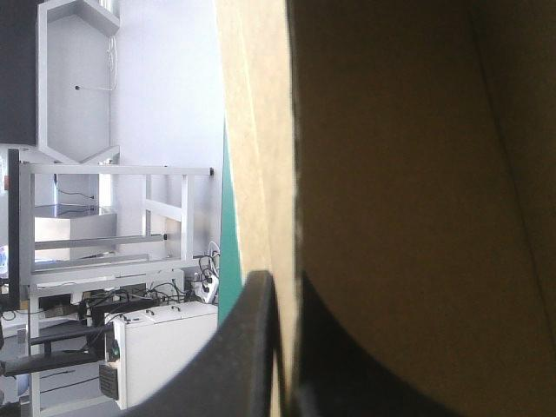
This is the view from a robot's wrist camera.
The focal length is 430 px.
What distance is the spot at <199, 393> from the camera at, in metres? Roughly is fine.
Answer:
0.06
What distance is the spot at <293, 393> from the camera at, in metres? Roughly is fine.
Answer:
0.07
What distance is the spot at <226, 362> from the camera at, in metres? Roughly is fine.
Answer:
0.07
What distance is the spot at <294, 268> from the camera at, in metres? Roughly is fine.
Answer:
0.08
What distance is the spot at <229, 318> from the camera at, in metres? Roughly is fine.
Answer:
0.09
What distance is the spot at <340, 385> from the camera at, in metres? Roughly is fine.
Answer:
0.07
